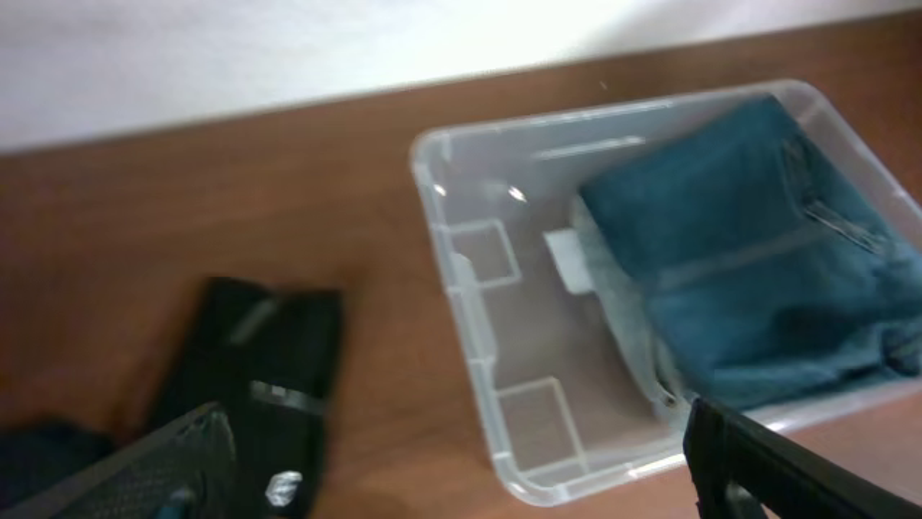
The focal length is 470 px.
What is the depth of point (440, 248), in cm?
32.7
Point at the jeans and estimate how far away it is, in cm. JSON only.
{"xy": [772, 268], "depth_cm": 37.1}
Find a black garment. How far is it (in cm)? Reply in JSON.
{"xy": [261, 348], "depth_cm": 36.7}
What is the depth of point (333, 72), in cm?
53.9
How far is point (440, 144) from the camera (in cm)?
37.4
